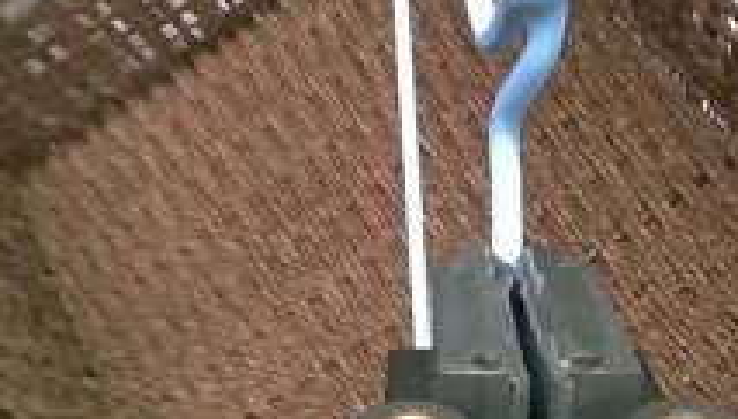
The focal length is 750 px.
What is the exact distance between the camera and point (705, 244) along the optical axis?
0.841 ft

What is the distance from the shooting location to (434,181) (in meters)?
0.30

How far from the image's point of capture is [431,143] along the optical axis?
30.4 cm

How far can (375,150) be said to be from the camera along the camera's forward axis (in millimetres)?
312

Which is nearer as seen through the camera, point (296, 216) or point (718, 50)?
point (718, 50)

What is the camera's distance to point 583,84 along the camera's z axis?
29.2cm

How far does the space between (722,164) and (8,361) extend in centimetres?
26.4

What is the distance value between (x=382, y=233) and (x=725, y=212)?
0.418ft

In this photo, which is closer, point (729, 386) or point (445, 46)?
point (729, 386)

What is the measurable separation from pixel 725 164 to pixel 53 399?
259 mm

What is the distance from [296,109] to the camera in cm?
33.1

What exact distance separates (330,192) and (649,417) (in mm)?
246

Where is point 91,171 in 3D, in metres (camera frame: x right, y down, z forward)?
(-0.124, -0.016, 0.351)

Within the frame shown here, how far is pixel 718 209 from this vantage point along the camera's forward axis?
0.26 m

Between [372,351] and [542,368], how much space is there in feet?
0.66

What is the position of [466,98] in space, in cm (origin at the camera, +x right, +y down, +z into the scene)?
(4.0, -4.5, 30.7)

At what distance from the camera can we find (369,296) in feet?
0.95

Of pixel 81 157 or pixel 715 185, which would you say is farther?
pixel 81 157

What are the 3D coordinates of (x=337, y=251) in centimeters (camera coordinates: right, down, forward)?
(-1.2, 1.7, 30.1)

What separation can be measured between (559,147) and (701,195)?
0.181 feet

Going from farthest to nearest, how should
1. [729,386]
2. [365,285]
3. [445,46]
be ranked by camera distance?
1. [445,46]
2. [365,285]
3. [729,386]

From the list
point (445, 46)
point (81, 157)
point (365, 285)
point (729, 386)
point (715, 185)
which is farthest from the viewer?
point (81, 157)

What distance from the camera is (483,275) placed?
10.2 cm
